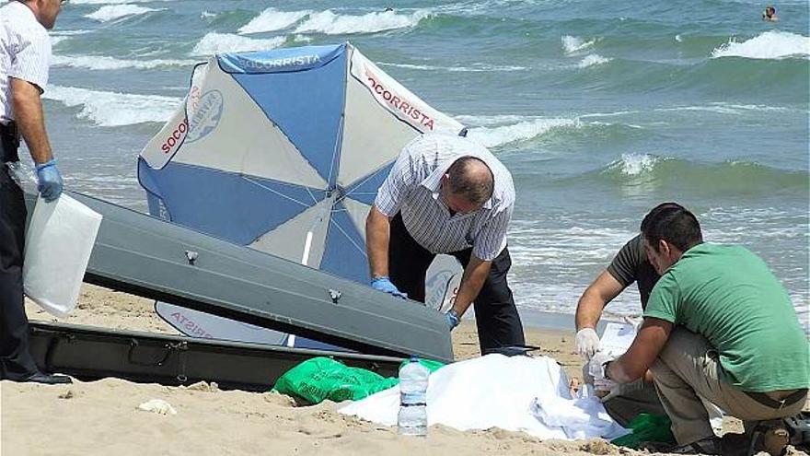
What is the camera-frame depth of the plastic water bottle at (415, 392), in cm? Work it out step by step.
Edge pixels: (415, 357), (412, 436)
Physical size across the line of sight ≈ 30.8 cm
Apparent size = sqrt((415 - 412)^2 + (436 - 357)^2) = 79 px
Focal length ≈ 2660 px
Distance = focal length * physical size / apparent size = 2660 * 30.8 / 79 = 1037.1 cm
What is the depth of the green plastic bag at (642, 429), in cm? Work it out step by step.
Edge pixels: (611, 441), (672, 433)
Physical size across the line of sight ≈ 25.4 cm
Apparent size = sqrt((672 - 611)^2 + (441 - 433)^2) = 62 px
Distance = focal length * physical size / apparent size = 2660 * 25.4 / 62 = 1089.7 cm
